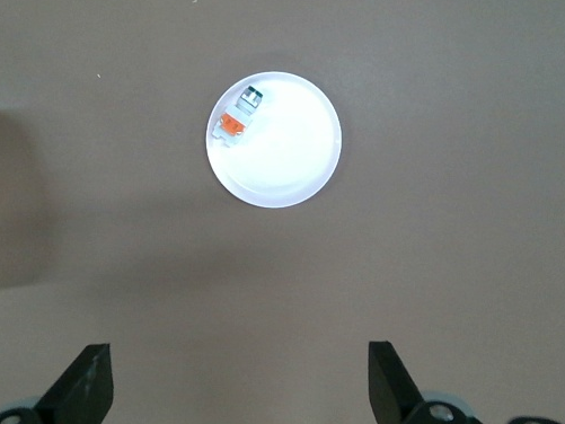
### Can you see the block?
yes

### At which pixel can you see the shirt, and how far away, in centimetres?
The camera can't see the shirt from here.

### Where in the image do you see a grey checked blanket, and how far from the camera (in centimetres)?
No grey checked blanket in view, so I can't say.

### If I'm looking through this camera, how far away is the spot at pixel (x=43, y=76), in centimetres? Answer in a sentence.
The camera is 58.7 centimeters from the spot at pixel (x=43, y=76).

